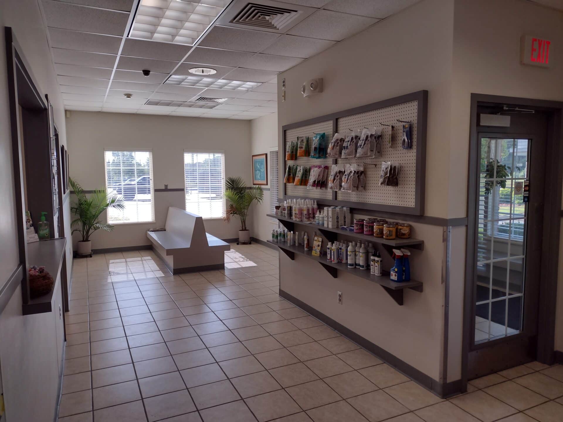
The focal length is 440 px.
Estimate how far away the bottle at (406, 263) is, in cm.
314.4
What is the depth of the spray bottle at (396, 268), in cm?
315.7
